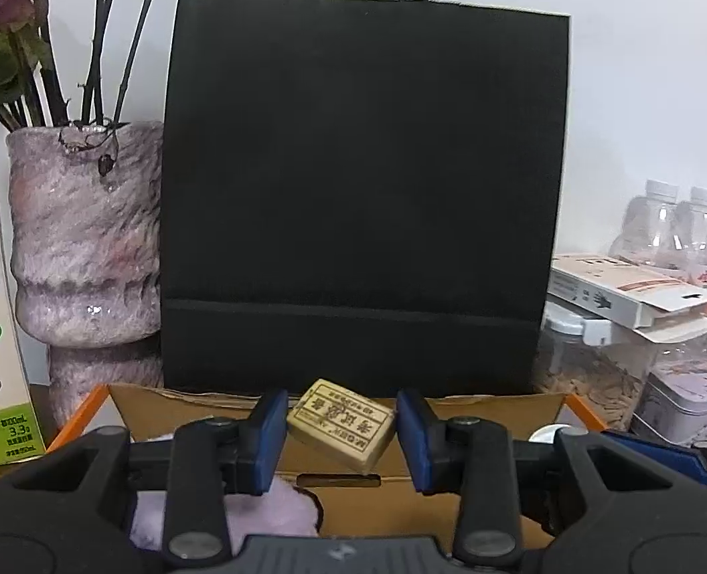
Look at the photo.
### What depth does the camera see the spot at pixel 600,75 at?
It's roughly 383 millimetres from the lens.

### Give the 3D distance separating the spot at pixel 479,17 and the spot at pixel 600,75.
That's roughly 192 millimetres.

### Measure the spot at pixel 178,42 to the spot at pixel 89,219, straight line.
About 122 millimetres, straight-line.

